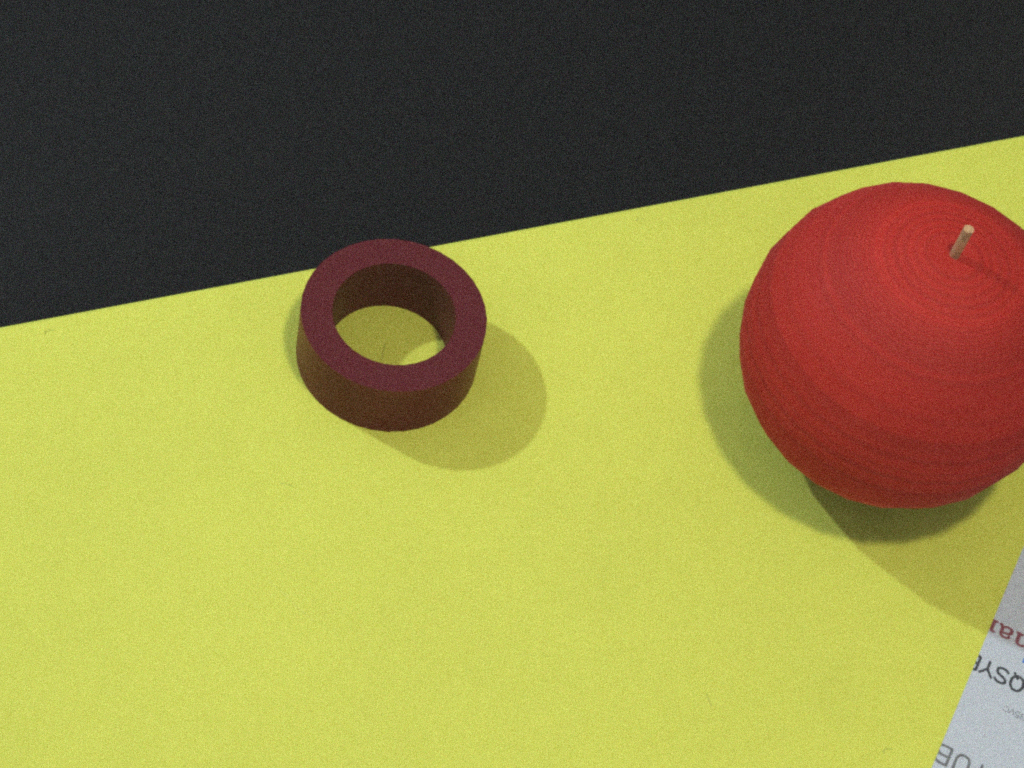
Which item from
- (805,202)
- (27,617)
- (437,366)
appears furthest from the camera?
(805,202)

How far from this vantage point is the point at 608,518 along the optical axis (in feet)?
1.682

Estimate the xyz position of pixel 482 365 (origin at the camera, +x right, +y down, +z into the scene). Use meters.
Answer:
(-0.008, -0.005, 0.533)

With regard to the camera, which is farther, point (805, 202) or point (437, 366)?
point (805, 202)

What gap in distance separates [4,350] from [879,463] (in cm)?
22.2

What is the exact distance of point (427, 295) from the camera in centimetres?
53.0

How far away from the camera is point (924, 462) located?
479mm

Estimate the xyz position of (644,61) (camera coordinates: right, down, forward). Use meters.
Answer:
(0.117, -0.286, 1.773)

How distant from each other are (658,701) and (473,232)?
3.841 ft

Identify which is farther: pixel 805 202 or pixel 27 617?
pixel 805 202

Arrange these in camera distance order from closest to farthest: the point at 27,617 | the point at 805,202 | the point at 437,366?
the point at 27,617
the point at 437,366
the point at 805,202

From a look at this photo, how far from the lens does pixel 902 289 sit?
0.472 m

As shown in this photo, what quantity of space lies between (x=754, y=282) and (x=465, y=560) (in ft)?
0.332

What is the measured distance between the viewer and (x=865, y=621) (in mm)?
508

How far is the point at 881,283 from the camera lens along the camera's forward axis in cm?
47.4

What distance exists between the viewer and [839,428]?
480 millimetres

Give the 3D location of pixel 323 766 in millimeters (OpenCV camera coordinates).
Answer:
(-44, 89, 464)

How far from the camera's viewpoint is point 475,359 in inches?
20.18

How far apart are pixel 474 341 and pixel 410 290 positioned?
0.095 ft

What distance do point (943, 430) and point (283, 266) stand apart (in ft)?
3.793

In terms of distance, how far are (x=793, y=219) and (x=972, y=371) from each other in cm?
12.0

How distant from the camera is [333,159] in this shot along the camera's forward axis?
165.8 cm

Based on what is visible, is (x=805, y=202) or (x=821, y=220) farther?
(x=805, y=202)
